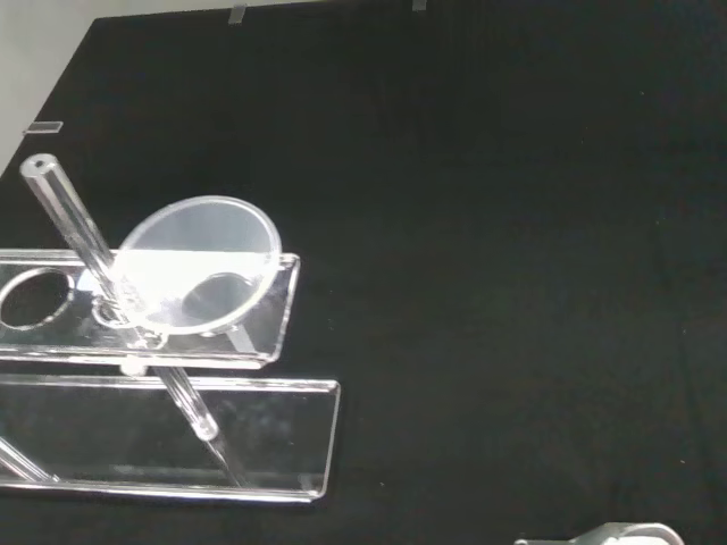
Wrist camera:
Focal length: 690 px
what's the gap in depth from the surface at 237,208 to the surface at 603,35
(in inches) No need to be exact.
approx. 17 inches
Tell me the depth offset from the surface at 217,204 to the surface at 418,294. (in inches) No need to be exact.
approx. 9 inches
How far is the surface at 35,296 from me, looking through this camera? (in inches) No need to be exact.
approx. 16 inches
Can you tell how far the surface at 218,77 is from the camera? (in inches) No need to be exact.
approx. 34 inches
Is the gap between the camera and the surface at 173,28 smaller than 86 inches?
yes
